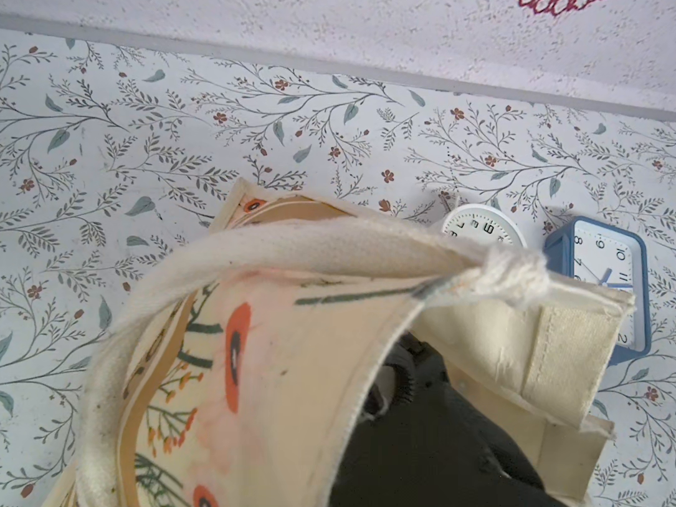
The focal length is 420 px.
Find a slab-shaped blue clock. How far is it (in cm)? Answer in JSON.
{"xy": [594, 251], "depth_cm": 47.2}
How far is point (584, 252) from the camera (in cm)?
46.8
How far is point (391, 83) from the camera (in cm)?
53.9
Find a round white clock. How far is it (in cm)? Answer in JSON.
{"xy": [477, 222], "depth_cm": 44.2}
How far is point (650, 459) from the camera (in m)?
0.440
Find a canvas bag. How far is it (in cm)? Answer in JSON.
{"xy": [236, 363], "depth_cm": 11.6}
